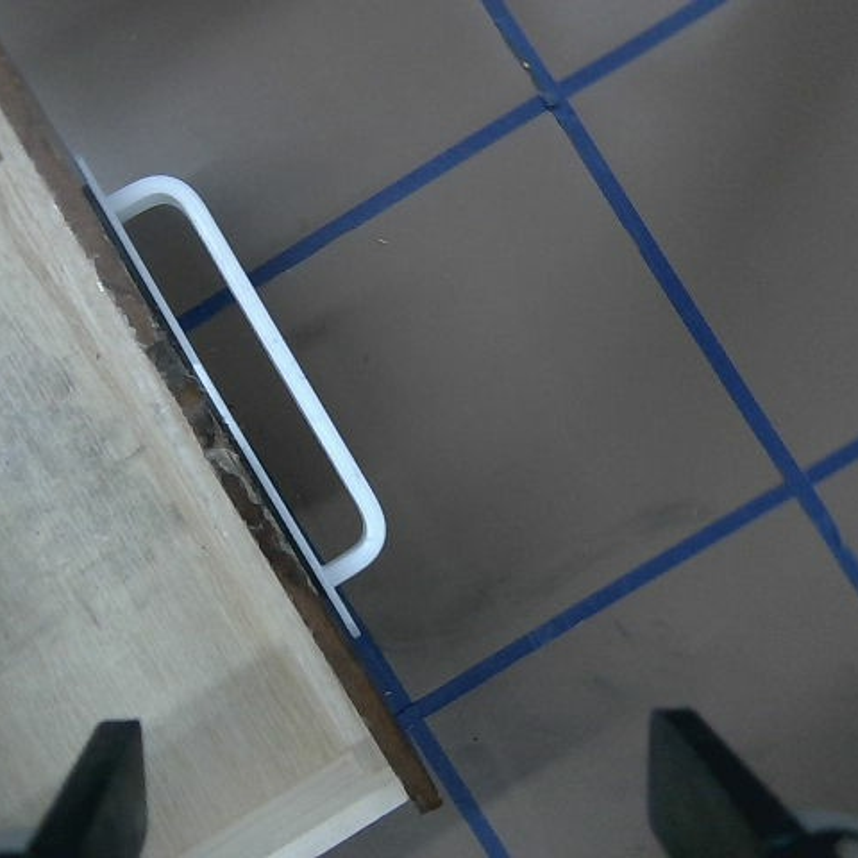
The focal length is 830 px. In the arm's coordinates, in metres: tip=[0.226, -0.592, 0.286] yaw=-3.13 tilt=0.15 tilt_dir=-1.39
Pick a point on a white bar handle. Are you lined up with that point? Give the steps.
White bar handle: pixel (152, 192)
Going straight down, the gripper lands at: (371, 562)
Offset right in the image ≈ -0.077 m
Offset up in the image ≈ 0.152 m
Image right, in the arm's axes = (cos(yaw), sin(yaw)) = (cos(-3.13), sin(-3.13)) = (-1.000, -0.012)
Image up, in the arm's axes = (-sin(yaw), cos(yaw)) = (0.012, -1.000)
Move = offset right × image right + offset up × image up = -0.077 × (-1.000, -0.012) + 0.152 × (0.012, -1.000) = (0.079, -0.151) m
New position = tip + move = (0.226, -0.592) + (0.079, -0.151) = (0.305, -0.743) m
Distance to move = √(0.079² + (-0.151)²) = 0.170 m
Lined up (within 0.02 m)? 0.170 ≥ 0.02, so no
